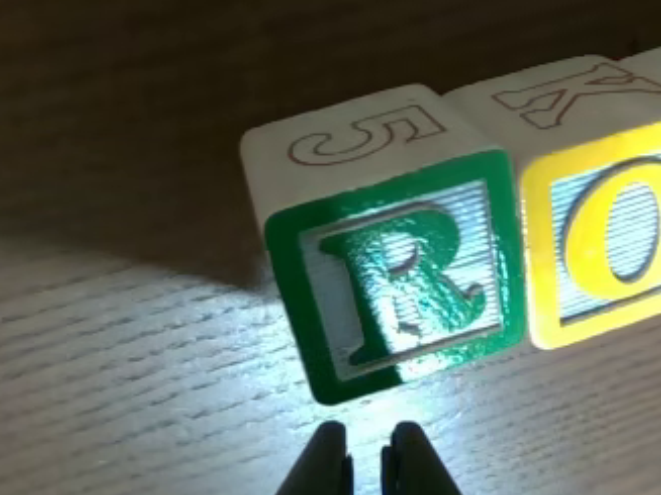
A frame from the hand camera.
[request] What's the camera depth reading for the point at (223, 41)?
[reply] The distance between the lens and the point at (223, 41) is 0.094 metres.
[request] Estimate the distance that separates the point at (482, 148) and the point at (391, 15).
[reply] Between the point at (482, 148) and the point at (391, 15), the distance is 0.032 metres.
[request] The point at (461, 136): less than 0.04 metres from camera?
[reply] no
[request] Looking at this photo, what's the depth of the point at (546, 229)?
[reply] Seen from the camera, the point at (546, 229) lies at a depth of 0.083 metres.
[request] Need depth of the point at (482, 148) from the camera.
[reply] Along the camera's viewing axis, the point at (482, 148) is 0.077 metres out.
